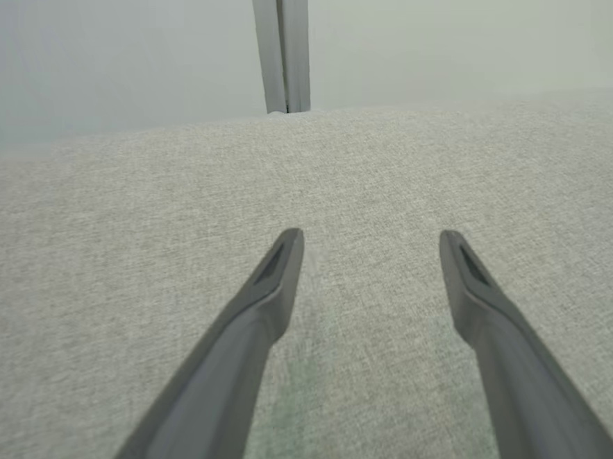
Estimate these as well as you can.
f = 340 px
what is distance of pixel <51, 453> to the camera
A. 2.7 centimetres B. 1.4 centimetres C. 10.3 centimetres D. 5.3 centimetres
C
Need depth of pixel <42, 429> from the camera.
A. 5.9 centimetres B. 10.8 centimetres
B
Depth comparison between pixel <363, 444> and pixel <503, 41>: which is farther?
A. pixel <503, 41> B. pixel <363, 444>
A
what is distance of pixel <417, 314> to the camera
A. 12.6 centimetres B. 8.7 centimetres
A
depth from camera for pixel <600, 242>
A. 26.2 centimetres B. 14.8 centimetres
B
